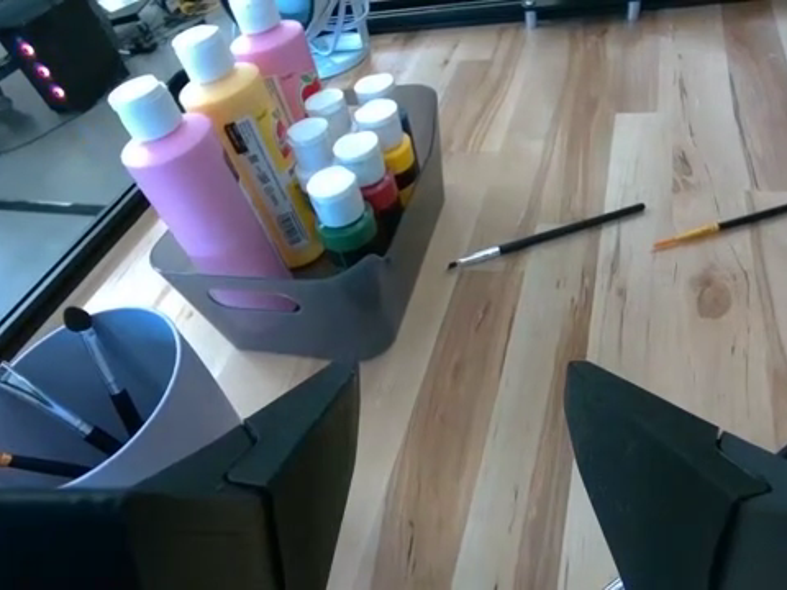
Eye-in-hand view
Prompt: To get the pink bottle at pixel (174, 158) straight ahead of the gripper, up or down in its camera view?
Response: up

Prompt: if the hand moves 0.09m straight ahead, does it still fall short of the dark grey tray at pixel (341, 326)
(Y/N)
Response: Y

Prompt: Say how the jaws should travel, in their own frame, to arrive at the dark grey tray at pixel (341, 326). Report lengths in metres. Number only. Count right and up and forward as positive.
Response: [-0.051, -0.062, 0.180]

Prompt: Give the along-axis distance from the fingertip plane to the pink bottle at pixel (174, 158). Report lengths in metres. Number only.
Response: 0.172

